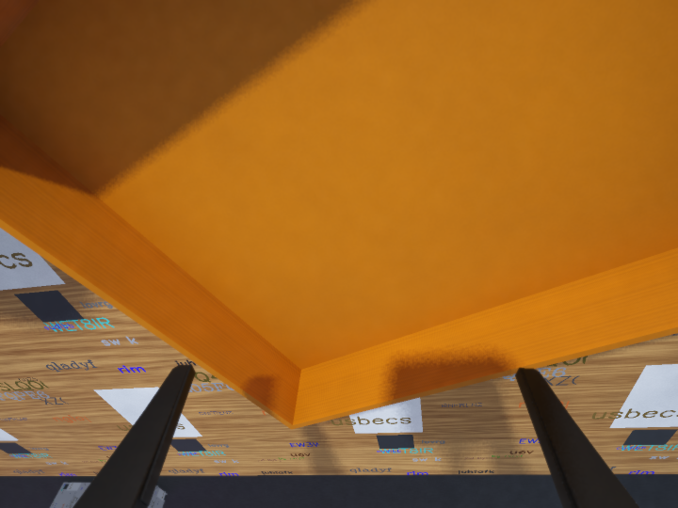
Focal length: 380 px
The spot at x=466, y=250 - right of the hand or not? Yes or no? Yes
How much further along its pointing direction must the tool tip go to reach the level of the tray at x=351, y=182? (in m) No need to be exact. 0.05 m along the approach axis.
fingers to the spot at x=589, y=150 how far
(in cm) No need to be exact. Around 10 cm to the spot at x=589, y=150.
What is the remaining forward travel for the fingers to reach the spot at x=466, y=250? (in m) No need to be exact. About 0.05 m along the axis.
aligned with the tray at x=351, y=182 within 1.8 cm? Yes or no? No
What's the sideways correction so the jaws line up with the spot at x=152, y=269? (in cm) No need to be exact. 8 cm to the left, approximately.
